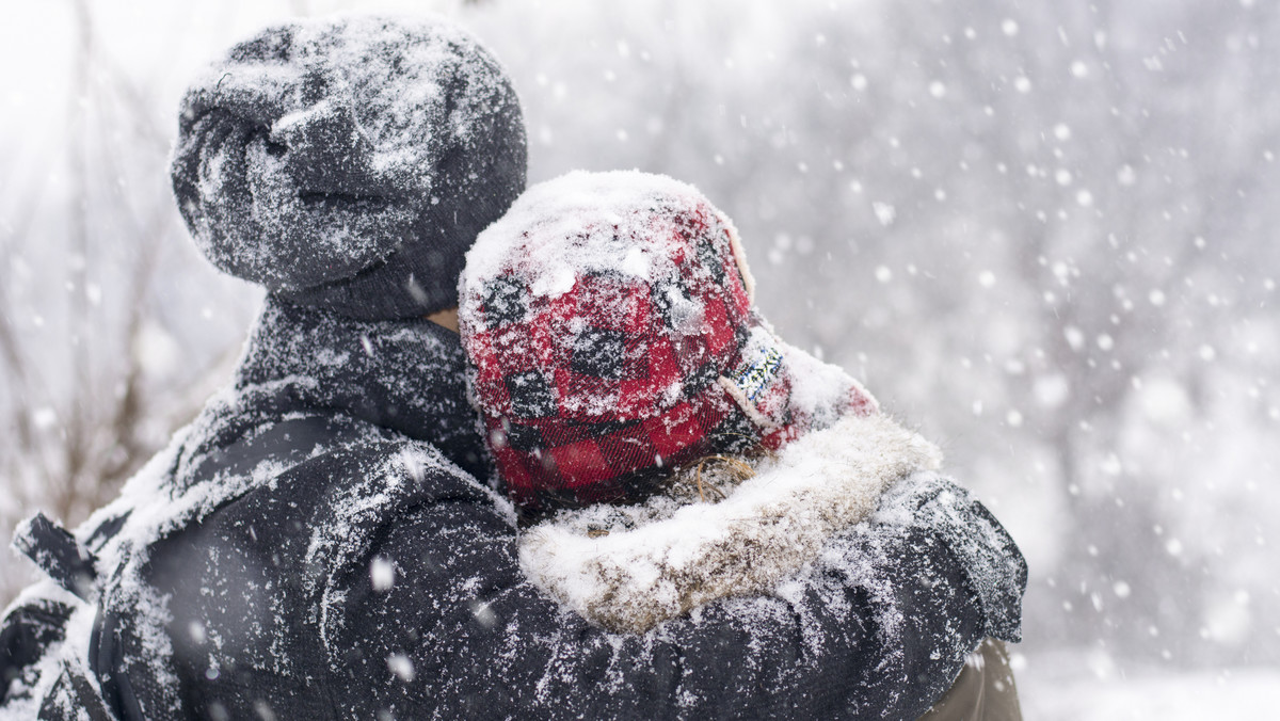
From where this photo was taken, how far away is the gray knit hat at <350, 160>?
532 mm.
Compute the depth of the coat collar at <365, 375> in camera coordinates.
570 mm.
Let me check the distance from the coat collar at <365, 375> to the red and black plaid hat at <621, 340>.
189 mm.
Find the distance between the red and black plaid hat at <621, 340> and the camera.
500 mm.
How far is pixel <804, 507> from where the picture was taken?
492 mm.
Quick one: depth of pixel <337, 560>?
472 mm.
Report the point-to-point distance between the gray knit hat at <350, 160> and the fur trim at <719, 534>.
323 mm.
